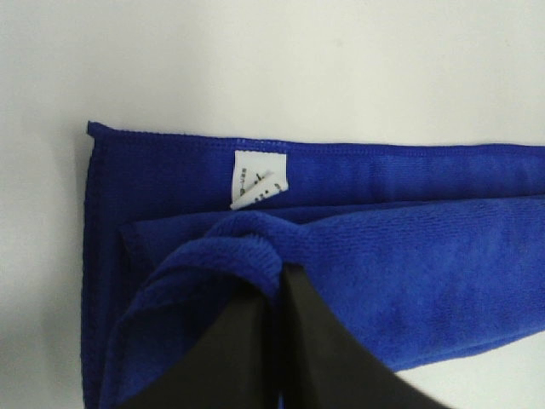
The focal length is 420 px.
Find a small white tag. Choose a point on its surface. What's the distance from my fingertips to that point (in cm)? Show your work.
Where the fingertips would meet: pixel (270, 296), depth ≈ 12.1 cm
Small white tag: pixel (257, 179), depth ≈ 18.7 cm
Forward = object depth - fingertip depth = 18.7 - 12.1 = 6.6 cm
Right of the fingertips ≈ -0.6 cm
Down from the fingertips ≈ -3.5 cm
Straight-line distance = sqrt(forward^2 + right^2 + down^2) = sqrt(6.6^2 + (-0.6)^2 + (-3.5)^2) = 7.5 cm
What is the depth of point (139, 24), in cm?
17.2
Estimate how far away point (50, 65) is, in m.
0.157
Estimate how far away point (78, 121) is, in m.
0.159
